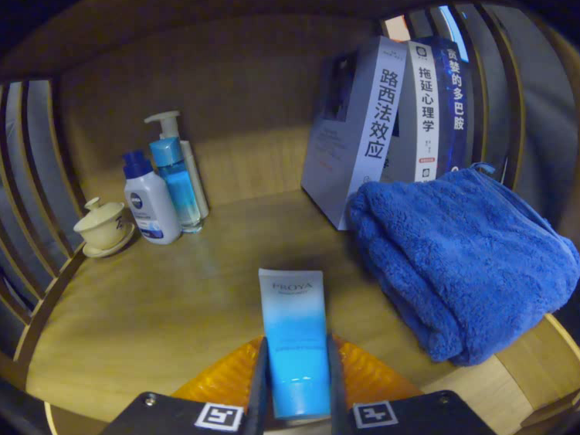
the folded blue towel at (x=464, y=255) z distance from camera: 123 millimetres.
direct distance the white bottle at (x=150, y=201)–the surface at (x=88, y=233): 117 millimetres.
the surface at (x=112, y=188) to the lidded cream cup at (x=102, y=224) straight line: 100 millimetres.
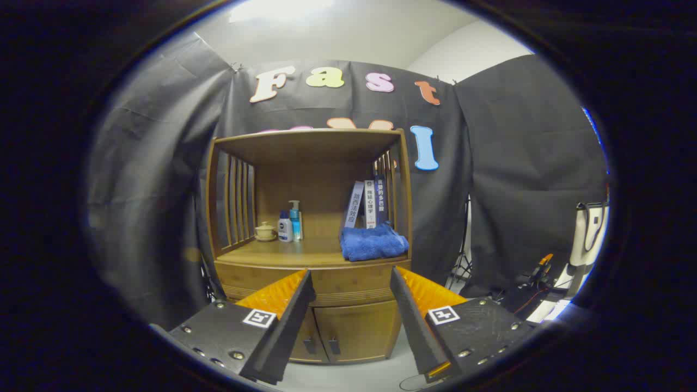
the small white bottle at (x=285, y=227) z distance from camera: 647 millimetres.
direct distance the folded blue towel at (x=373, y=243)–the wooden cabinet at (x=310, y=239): 351 millimetres.
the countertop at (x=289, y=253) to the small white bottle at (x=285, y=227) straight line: 177 millimetres.
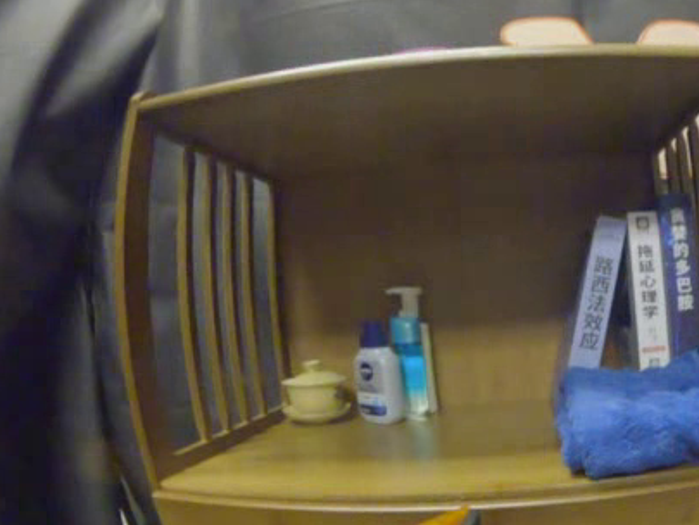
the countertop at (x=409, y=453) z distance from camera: 528 millimetres.
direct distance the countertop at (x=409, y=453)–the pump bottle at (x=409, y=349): 189 millimetres.
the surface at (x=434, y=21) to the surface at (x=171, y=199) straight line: 554 millimetres.
